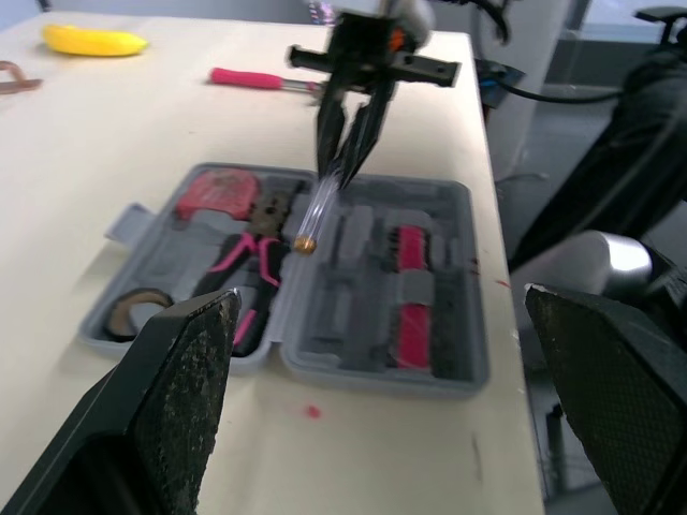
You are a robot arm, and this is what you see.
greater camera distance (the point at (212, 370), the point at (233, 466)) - the point at (233, 466)
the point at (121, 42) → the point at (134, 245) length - 0.431 meters
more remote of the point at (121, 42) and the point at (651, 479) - the point at (121, 42)
